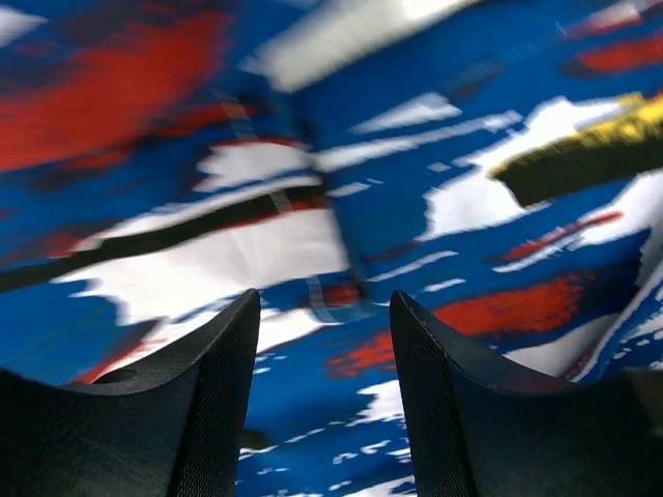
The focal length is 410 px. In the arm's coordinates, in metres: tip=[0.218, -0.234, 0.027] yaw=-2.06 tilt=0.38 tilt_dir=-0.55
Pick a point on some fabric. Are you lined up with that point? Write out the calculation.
Fabric: at (470, 170)
Going straight down, the gripper lands at: (322, 281)
Error right in the picture ≈ 0.051 m
Error up in the picture ≈ 0.045 m
Picture right, in the arm's axes = (cos(yaw), sin(yaw)) = (cos(-2.06), sin(-2.06)) = (-0.470, -0.883)
Picture up, in the arm's axes = (-sin(yaw), cos(yaw)) = (0.883, -0.470)
Move = error right · picture right + error up · picture up = 0.051 · (-0.470, -0.883) + 0.045 · (0.883, -0.470) = (0.016, -0.066) m
New position = tip + move = (0.218, -0.234) + (0.016, -0.066) = (0.234, -0.300) m
Length of the move = √(0.016² + (-0.066)²) = 0.068 m
Lined up (within 0.02 m)? 0.068 ≥ 0.02, so no
